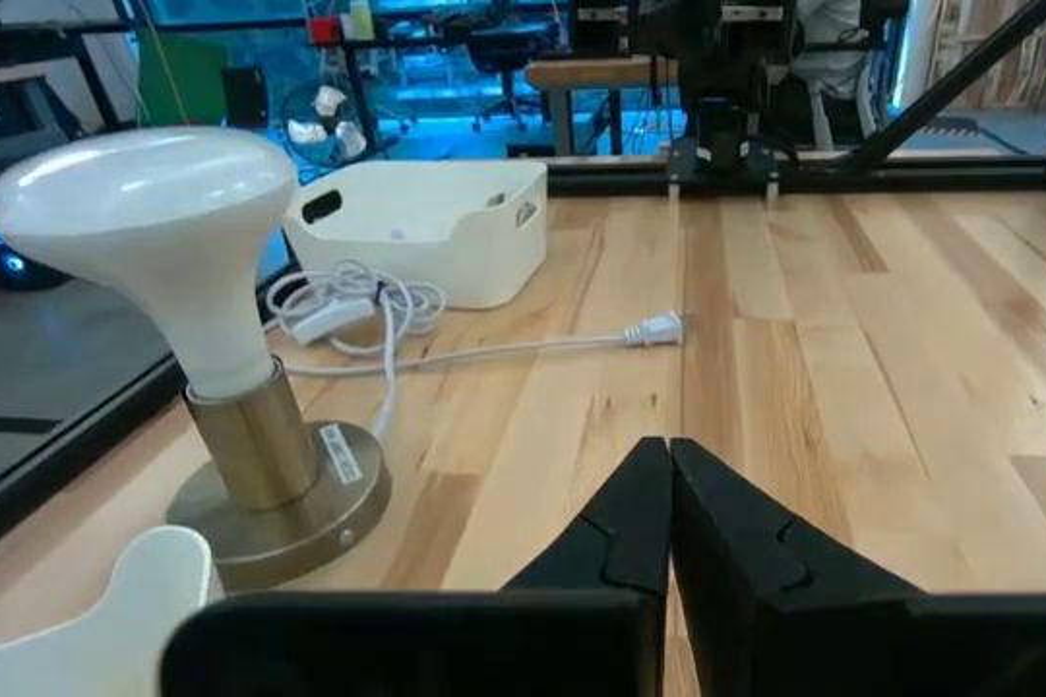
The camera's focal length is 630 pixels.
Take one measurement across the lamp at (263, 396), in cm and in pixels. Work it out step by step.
Physical span ≈ 18.5 cm
Edge pixels: (104, 136), (354, 544)
Span in pixels = √((354 − 104)² + (544 − 136)²) = 479 px
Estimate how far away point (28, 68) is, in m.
2.915
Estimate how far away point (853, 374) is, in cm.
38.5
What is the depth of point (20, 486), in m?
0.307
